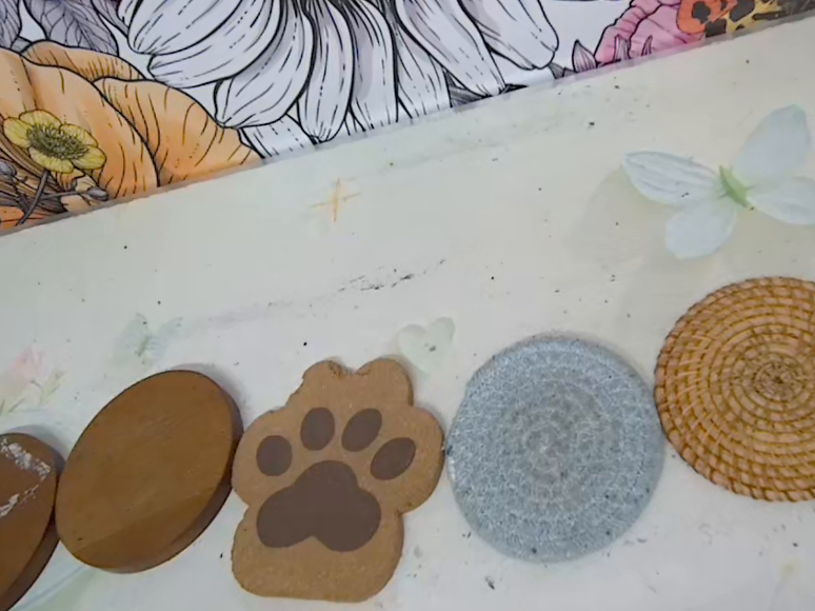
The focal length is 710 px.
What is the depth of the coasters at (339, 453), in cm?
35.3
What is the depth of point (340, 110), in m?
0.515
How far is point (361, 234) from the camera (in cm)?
45.1
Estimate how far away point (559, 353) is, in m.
0.363
